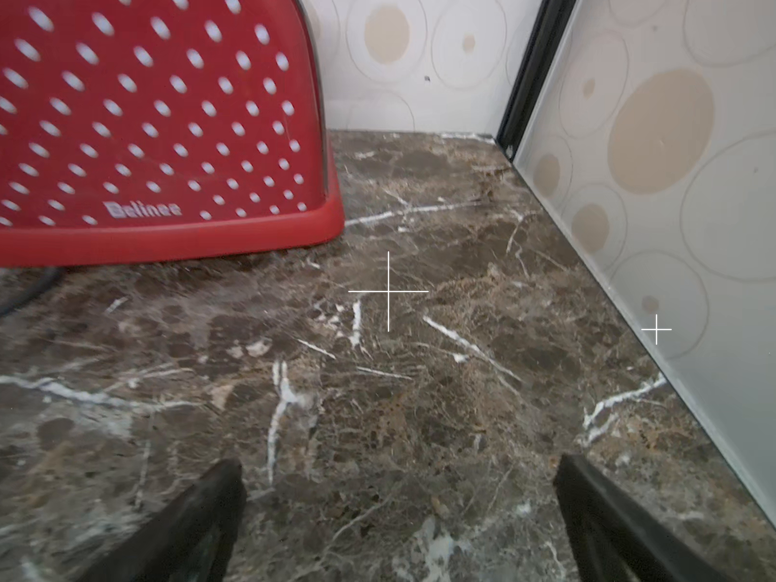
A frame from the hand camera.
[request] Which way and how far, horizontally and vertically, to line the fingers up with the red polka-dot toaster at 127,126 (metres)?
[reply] 0.159 meters left; 0.083 meters up
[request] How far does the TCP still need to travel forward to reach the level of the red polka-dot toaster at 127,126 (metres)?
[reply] Around 0.143 meters
